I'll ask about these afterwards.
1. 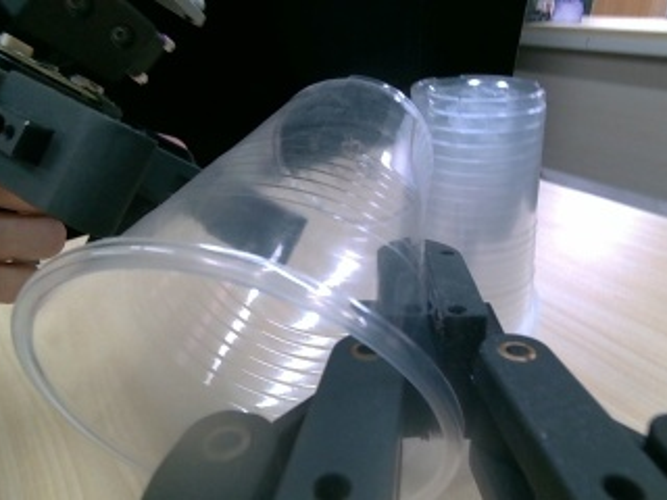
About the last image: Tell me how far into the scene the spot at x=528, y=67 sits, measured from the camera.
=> Roughly 165.6 cm.
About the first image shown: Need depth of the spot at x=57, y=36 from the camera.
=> 17.3 cm, roughly.
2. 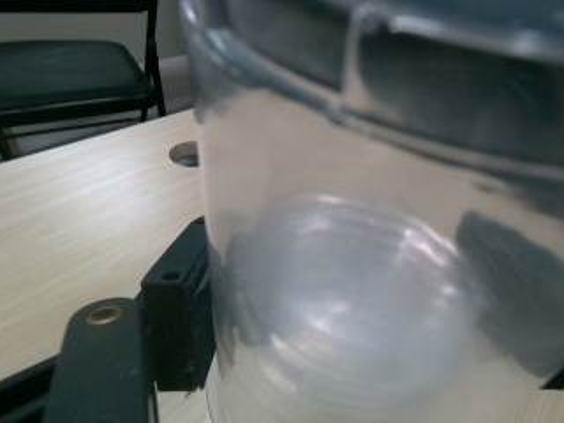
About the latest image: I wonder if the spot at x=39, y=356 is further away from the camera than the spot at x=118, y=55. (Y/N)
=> N
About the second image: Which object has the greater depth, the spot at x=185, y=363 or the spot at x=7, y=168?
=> It's the spot at x=7, y=168.
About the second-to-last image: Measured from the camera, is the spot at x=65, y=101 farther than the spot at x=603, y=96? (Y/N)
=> N
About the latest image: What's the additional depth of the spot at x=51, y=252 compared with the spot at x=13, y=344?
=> Just about 5.5 cm.
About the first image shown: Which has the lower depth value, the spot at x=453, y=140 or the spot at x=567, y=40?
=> Should be the spot at x=453, y=140.
